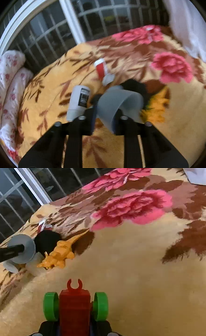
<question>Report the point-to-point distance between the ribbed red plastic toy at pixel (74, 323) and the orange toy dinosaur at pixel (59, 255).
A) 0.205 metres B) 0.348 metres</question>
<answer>A)</answer>
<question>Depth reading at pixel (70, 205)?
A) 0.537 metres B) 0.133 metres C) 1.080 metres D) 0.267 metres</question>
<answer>A)</answer>
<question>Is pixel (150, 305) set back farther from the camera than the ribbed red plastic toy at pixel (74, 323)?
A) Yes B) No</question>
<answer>A)</answer>
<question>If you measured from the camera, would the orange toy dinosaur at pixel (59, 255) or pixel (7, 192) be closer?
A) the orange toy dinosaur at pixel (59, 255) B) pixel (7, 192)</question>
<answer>A)</answer>
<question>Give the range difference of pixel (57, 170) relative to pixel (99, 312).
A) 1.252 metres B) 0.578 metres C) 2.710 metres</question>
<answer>B)</answer>
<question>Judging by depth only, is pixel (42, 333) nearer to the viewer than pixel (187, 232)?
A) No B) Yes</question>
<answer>B)</answer>
